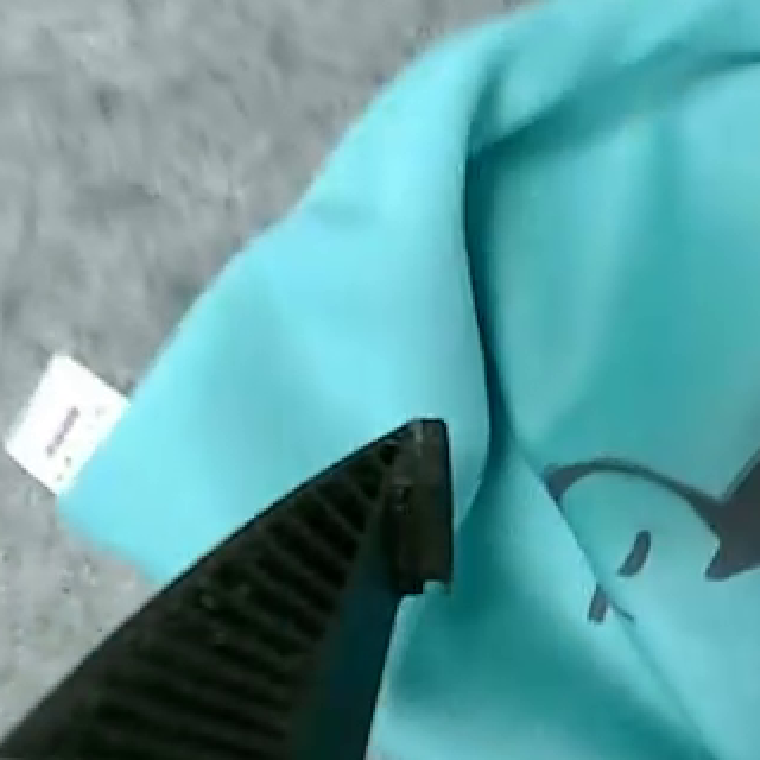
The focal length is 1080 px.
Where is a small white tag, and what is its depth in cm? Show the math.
Location: (65, 426)
Endpoints: (24, 468), (94, 375)
Size in pixels = sqrt((94 - 24)**2 + (468 - 375)**2) = 116 px
True size ~ 1.7 cm
Depth = focal length * true size / size in pixels = 1080 * 1.7 / 116 = 15.8 cm
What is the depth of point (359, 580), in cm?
10.1
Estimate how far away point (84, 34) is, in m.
0.147
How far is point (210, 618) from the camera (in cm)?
9.4
